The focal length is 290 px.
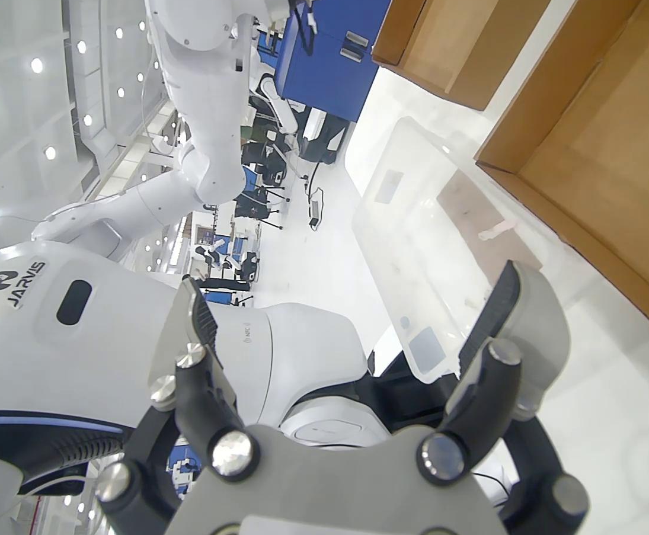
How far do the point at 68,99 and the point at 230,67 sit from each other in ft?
16.91

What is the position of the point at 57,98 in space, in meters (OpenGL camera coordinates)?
(-3.460, 2.188, -3.454)

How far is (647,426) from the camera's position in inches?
7.75

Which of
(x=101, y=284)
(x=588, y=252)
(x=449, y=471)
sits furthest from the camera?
(x=101, y=284)

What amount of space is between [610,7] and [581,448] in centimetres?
39.2

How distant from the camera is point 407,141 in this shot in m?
0.41

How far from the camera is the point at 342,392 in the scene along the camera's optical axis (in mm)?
530

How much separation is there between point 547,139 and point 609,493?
337mm

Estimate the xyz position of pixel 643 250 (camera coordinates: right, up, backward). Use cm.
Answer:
(26.0, 1.3, -20.7)

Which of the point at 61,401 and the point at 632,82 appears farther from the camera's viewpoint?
the point at 61,401

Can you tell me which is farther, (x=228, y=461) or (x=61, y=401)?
(x=61, y=401)

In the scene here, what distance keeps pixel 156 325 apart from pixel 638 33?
0.62m

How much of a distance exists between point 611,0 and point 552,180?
15.9 cm

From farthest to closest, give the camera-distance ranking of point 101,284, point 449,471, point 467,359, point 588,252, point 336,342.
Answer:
point 336,342
point 101,284
point 588,252
point 467,359
point 449,471

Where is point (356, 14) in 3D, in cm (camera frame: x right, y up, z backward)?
(15.2, 114.4, -120.6)

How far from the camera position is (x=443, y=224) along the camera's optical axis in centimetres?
42.0

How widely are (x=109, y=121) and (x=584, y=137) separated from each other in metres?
6.21

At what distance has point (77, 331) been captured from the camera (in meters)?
0.33

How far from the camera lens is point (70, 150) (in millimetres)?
3948

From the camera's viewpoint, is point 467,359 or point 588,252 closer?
point 467,359

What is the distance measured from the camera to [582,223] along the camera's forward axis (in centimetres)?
24.9

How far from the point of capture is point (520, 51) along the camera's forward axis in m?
0.32

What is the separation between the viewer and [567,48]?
0.746ft
